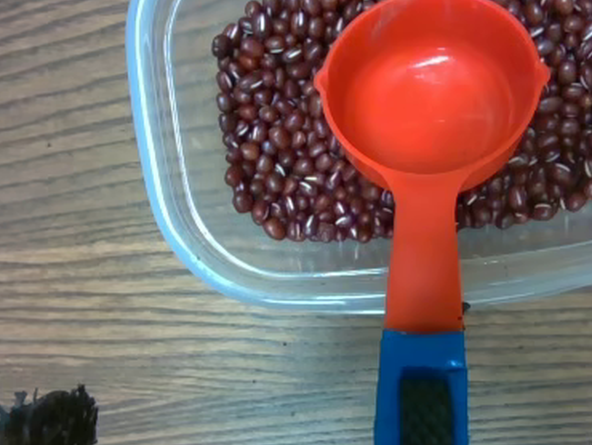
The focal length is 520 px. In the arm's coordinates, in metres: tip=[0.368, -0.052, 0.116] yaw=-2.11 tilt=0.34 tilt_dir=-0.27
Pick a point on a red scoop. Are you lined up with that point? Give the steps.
Red scoop: pixel (428, 88)
Spot straight below the gripper: (379, 283)
Error right in the picture ≈ 0.016 m
Error up in the picture ≈ 0.073 m
Picture right, in the arm's axes = (cos(yaw), sin(yaw)) = (cos(-2.11), sin(-2.11)) = (-0.513, -0.858)
Picture up, in the arm's axes = (-sin(yaw), cos(yaw)) = (0.858, -0.513)
Move = error right × picture right + error up × picture up = 0.016 × (-0.513, -0.858) + 0.073 × (0.858, -0.513) = (0.054, -0.051) m
Target = tip + move = (0.368, -0.052) + (0.054, -0.051) = (0.422, -0.103) m
Length of the move = √(0.054² + (-0.051)²) = 0.074 m
Lined up (within 0.02 m)? 0.074 ≥ 0.02, so no
